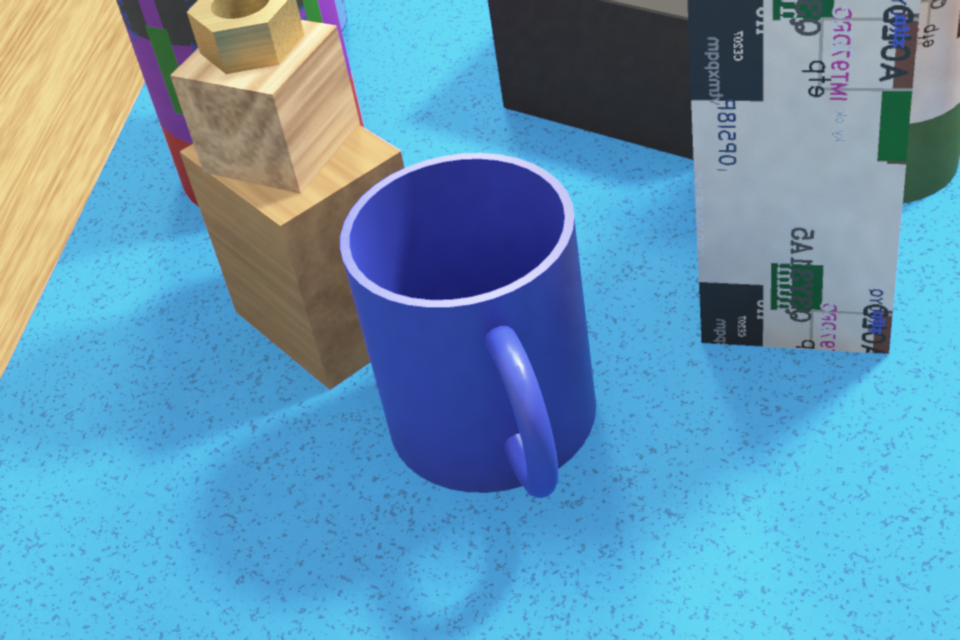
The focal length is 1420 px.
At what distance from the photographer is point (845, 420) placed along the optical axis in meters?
0.50

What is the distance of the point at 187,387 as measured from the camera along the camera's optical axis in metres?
0.56

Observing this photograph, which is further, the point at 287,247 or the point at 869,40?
the point at 287,247

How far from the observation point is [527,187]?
1.598 feet

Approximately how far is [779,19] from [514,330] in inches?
4.92

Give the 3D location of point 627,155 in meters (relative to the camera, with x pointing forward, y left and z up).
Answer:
(0.625, -0.065, 0.072)

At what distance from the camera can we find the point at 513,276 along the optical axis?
1.717 ft

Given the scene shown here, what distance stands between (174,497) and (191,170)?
4.76 inches

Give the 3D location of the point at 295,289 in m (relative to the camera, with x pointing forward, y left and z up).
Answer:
(0.512, 0.066, 0.011)

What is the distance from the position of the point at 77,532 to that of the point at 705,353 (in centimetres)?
23.8

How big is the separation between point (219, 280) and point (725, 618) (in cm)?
26.6

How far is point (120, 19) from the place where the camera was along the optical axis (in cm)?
258.5

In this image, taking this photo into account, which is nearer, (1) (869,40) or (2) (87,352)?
(1) (869,40)

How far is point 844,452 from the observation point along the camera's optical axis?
48.9 cm

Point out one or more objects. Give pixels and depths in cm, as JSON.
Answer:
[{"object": "cube", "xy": [271, 113], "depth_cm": 47.7}]

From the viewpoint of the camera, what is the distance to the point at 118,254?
623mm

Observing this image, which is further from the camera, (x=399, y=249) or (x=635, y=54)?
(x=635, y=54)

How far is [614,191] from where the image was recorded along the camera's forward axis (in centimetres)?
60.8
